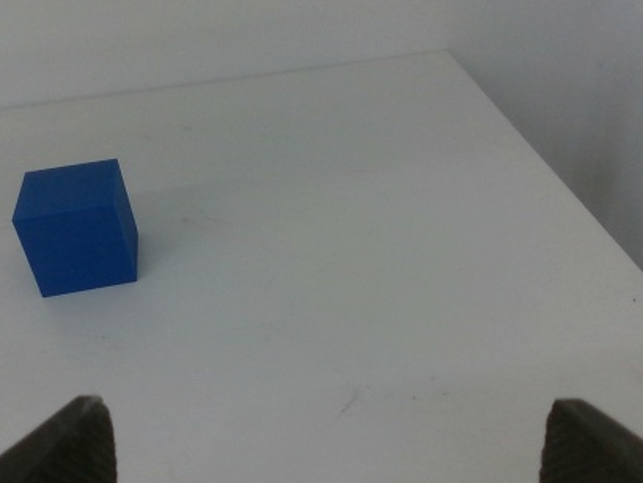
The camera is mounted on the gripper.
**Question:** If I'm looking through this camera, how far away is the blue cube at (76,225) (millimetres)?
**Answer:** 356 mm

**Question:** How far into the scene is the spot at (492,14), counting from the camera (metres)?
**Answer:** 0.630 m

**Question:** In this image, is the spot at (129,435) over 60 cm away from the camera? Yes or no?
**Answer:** no

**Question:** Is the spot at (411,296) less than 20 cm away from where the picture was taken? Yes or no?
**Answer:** no

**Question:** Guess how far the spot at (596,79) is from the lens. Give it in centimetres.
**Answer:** 65.6 cm

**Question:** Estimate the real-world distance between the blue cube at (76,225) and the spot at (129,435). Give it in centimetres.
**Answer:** 11.7 cm

